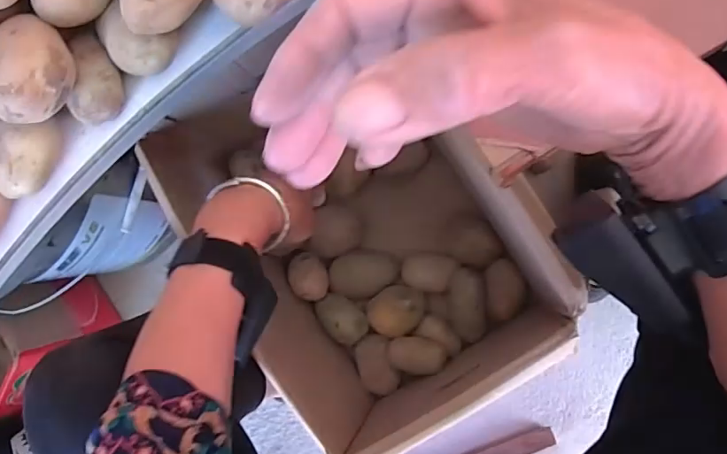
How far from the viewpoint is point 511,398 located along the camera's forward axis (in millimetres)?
695

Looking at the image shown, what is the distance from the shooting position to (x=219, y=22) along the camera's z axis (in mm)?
346

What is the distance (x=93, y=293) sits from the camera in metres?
0.759

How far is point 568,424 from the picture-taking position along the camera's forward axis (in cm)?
69.5

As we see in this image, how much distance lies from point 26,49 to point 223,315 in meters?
0.218

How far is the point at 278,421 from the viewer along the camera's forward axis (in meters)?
0.751

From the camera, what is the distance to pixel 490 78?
0.132 meters

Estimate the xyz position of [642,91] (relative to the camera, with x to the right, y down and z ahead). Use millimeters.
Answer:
(83, -44, 146)

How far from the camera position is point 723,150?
0.159m

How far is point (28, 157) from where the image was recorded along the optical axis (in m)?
0.329

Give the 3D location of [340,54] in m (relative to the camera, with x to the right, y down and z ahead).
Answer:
(-0.009, -0.056, 0.170)

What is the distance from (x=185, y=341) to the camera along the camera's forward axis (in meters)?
0.295

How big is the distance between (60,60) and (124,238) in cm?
35.2

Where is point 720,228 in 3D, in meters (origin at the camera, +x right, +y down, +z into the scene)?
(0.130, -0.003, 0.170)
